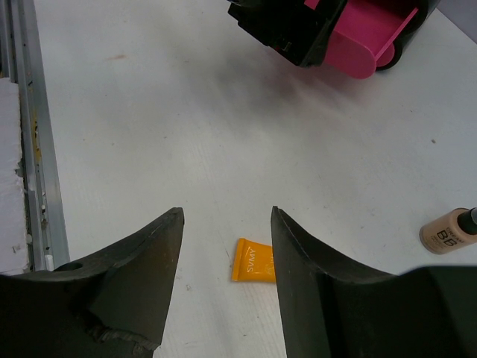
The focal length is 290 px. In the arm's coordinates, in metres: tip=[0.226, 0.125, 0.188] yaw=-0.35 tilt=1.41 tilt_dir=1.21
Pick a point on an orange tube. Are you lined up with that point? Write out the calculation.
Orange tube: pixel (252, 263)
Where the gripper would land, going straight down: (217, 282)
Error right in the image ~ 0.034 m
Error up in the image ~ 0.017 m
Image right, in the arm's axes = (cos(yaw), sin(yaw)) = (cos(-0.35), sin(-0.35)) = (0.939, -0.343)
Image up, in the arm's axes = (-sin(yaw), cos(yaw)) = (0.343, 0.939)
Move = error right * image right + error up * image up = 0.034 * (0.939, -0.343) + 0.017 * (0.343, 0.939) = (0.038, 0.004) m
Target = tip + move = (0.226, 0.125) + (0.038, 0.004) = (0.264, 0.129) m
Length of the move = sqrt(0.038**2 + 0.004**2) = 0.038 m
Lined up (within 0.02 m)? 0.038 >= 0.02, so no
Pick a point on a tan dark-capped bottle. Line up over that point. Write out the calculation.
Tan dark-capped bottle: pixel (446, 231)
Where the gripper would land, going straight down: (217, 282)
Error right in the image ~ 0.232 m
Error up in the image ~ 0.047 m
Image right, in the arm's axes = (cos(yaw), sin(yaw)) = (cos(-0.35), sin(-0.35)) = (0.939, -0.343)
Image up, in the arm's axes = (-sin(yaw), cos(yaw)) = (0.343, 0.939)
Move = error right * image right + error up * image up = 0.232 * (0.939, -0.343) + 0.047 * (0.343, 0.939) = (0.234, -0.035) m
Target = tip + move = (0.226, 0.125) + (0.234, -0.035) = (0.460, 0.090) m
Length of the move = sqrt(0.234**2 + (-0.035)**2) = 0.237 m
Lined up already (within 0.02 m)? 0.237 >= 0.02, so no
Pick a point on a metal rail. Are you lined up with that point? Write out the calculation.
Metal rail: pixel (33, 149)
Where the gripper would land, going straight down: (217, 282)
Error right in the image ~ -0.240 m
Error up in the image ~ 0.157 m
Image right, in the arm's axes = (cos(yaw), sin(yaw)) = (cos(-0.35), sin(-0.35)) = (0.939, -0.343)
Image up, in the arm's axes = (-sin(yaw), cos(yaw)) = (0.343, 0.939)
Move = error right * image right + error up * image up = -0.240 * (0.939, -0.343) + 0.157 * (0.343, 0.939) = (-0.172, 0.230) m
Target = tip + move = (0.226, 0.125) + (-0.172, 0.230) = (0.054, 0.355) m
Length of the move = sqrt((-0.172)**2 + 0.230**2) = 0.287 m
Lined up (within 0.02 m)? 0.287 >= 0.02, so no
